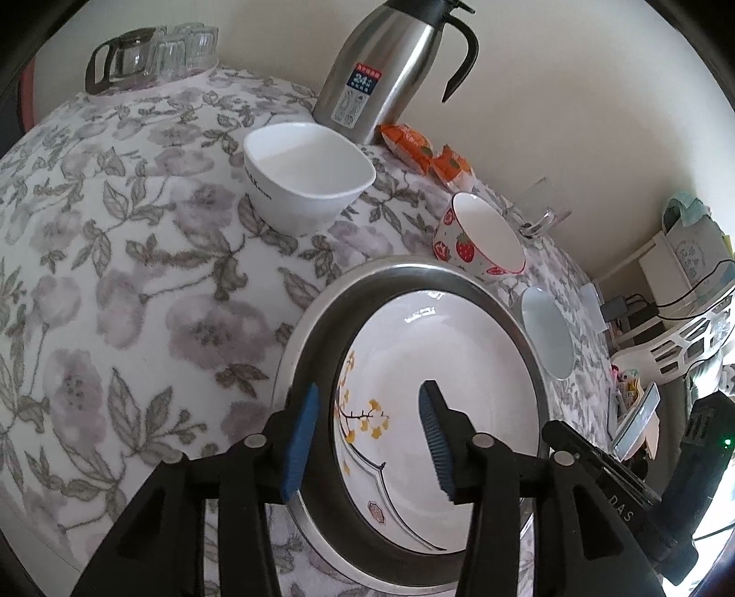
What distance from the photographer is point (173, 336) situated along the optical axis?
15.9cm

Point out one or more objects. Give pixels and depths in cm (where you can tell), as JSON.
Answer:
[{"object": "steel thermos jug", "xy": [381, 68]}, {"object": "strawberry bowl", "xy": [483, 239], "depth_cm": 33.8}, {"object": "small pot", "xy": [130, 59]}, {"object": "pale blue bowl", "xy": [547, 338], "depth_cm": 30.0}, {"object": "steel plate", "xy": [312, 349], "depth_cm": 13.7}, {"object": "white square bowl", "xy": [308, 176], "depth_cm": 27.5}]

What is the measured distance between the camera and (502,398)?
7.96 inches

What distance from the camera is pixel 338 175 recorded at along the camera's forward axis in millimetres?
259

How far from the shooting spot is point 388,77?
0.280m

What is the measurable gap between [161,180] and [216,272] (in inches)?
5.03

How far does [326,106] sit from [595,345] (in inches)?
25.86

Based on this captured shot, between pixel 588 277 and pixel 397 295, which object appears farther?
pixel 588 277

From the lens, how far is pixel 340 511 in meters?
0.103

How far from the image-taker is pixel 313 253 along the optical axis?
0.239 meters

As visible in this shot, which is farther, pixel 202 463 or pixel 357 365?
pixel 357 365

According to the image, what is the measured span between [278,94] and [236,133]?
0.546 feet

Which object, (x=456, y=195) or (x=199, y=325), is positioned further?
(x=456, y=195)

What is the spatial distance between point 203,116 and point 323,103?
169 mm

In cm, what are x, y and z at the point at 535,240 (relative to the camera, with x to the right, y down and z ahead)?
(31.1, -11.3, 45.0)

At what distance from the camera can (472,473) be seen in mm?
64

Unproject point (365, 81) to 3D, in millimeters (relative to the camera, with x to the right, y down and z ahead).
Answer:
(-2, -279, 284)

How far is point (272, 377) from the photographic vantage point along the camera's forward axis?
0.585ft
